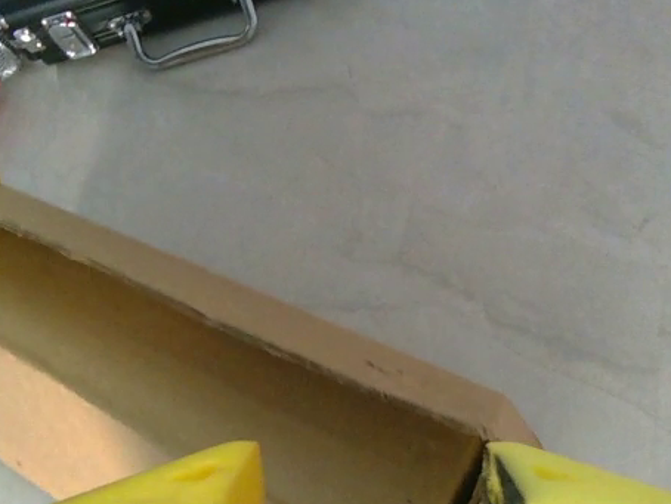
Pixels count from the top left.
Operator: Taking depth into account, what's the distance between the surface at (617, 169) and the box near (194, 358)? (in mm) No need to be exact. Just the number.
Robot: 280
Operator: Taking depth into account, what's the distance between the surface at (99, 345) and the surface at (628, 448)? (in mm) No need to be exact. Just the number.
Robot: 246
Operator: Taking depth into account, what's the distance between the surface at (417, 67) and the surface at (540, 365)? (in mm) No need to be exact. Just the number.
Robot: 227
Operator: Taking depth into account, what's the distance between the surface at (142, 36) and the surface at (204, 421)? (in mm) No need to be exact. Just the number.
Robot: 408
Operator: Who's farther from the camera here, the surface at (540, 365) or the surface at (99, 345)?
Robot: surface at (540, 365)
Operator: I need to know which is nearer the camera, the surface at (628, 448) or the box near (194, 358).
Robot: box near (194, 358)
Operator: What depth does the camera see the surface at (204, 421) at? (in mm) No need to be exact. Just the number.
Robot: 166
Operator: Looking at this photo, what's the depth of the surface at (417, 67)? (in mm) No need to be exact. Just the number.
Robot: 413
